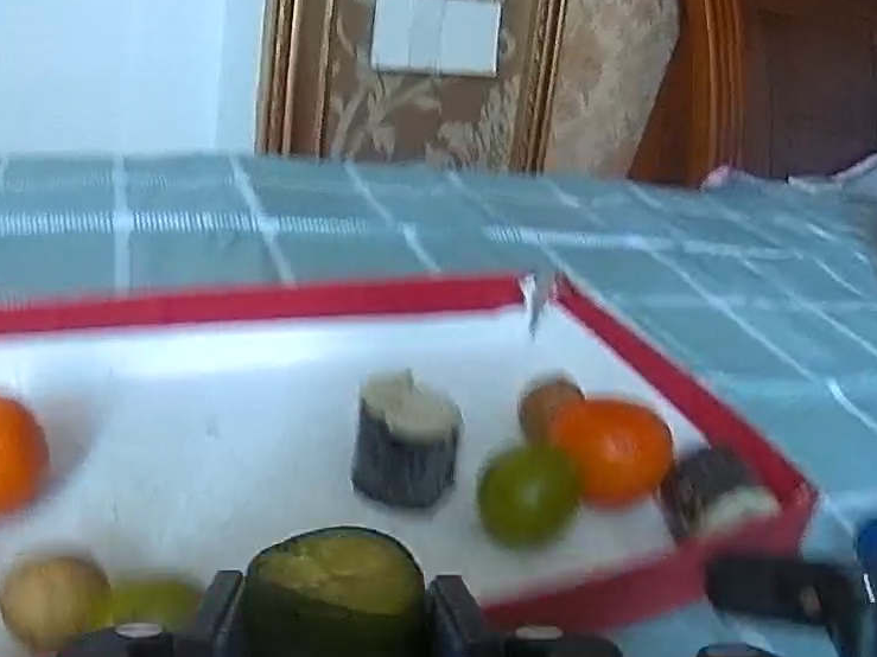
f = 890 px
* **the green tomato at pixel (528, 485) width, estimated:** 3 centimeters
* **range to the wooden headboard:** 124 centimeters
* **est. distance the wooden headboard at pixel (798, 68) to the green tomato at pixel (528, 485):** 130 centimeters
